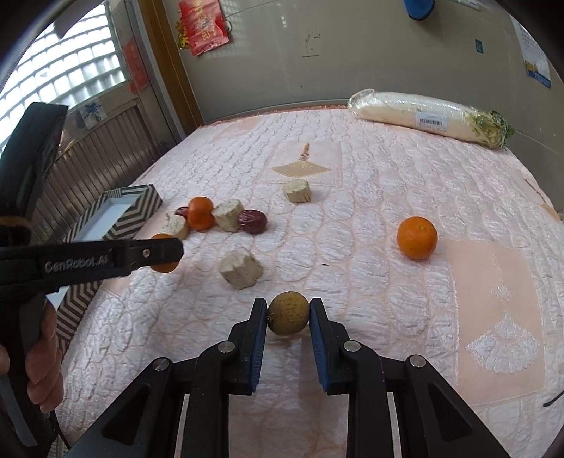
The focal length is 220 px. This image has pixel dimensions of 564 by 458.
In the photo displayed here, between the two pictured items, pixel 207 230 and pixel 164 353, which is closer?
pixel 164 353

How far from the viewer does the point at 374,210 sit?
185 mm

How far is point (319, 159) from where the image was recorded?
0.268 meters

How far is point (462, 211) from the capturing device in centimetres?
16.0

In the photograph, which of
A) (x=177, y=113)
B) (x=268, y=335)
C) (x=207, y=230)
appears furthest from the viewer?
(x=177, y=113)

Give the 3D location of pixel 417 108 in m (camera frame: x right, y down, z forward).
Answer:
(0.227, -0.239, 0.257)

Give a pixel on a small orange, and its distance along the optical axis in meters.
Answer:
(417, 238), 0.130 meters

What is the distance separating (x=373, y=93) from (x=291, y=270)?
366 mm

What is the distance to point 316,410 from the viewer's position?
9.4 centimetres

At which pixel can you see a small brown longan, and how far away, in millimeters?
(288, 313), 109 millimeters

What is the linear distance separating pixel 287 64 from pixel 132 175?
60.0 centimetres

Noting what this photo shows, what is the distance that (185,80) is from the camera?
0.571 meters

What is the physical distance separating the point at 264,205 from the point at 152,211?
0.573 feet

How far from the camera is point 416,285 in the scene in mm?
129

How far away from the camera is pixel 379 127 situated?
31.7 centimetres

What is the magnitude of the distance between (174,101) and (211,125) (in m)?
0.233

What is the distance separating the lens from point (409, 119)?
0.279 meters

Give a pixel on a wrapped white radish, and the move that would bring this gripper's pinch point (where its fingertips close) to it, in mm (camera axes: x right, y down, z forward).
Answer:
[430,116], offset (248, -261, 122)

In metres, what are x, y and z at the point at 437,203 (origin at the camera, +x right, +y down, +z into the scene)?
(0.156, -0.047, 0.175)

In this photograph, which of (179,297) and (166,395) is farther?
(179,297)
